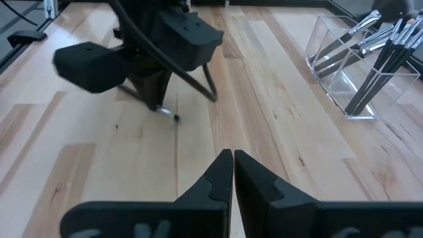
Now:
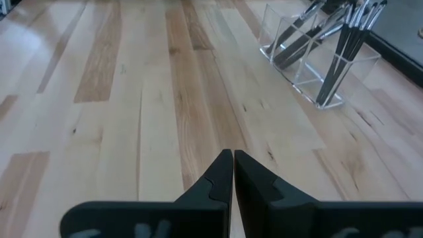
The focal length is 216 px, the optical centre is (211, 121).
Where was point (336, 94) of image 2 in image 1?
[368, 106]
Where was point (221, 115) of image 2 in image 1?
[252, 120]
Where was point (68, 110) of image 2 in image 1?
[111, 108]
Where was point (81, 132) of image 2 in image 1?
[123, 128]
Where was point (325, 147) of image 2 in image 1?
[355, 157]
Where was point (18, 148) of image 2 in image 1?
[68, 139]
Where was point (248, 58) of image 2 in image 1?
[277, 68]
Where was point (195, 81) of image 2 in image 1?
[227, 87]
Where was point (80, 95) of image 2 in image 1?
[122, 94]
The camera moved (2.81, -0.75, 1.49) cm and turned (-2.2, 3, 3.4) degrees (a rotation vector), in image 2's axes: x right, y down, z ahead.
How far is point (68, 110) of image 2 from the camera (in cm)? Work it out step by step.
Same point in image 1: (111, 108)
Lens distortion: small
With the camera's turn undone = (111, 108) rotated by (2.2, -3, -3.4) degrees = (96, 106)
Parallax in x = 96 - 68 = 28 px
Pixels from centre = 96 - 211 = -115 px
Depth = (focal length · move right - pixels from centre · move ahead) / parallax = (216 · 2.81 - (-115) · 1.49) / 28 = (606.96 - (-171.35)) / 28 = 778.31 / 28 = 27.8 cm
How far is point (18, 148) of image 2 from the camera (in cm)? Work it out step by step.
Same point in image 1: (68, 139)
Lens distortion: small
With the camera's turn undone = (68, 139) rotated by (2.2, -3, -3.4) degrees = (53, 140)
Parallax in x = 53 - 18 = 35 px
Pixels from centre = 53 - 211 = -158 px
Depth = (focal length · move right - pixels from centre · move ahead) / parallax = (216 · 2.81 - (-158) · 1.49) / 35 = (606.96 - (-235.42)) / 35 = 842.38 / 35 = 24.1 cm
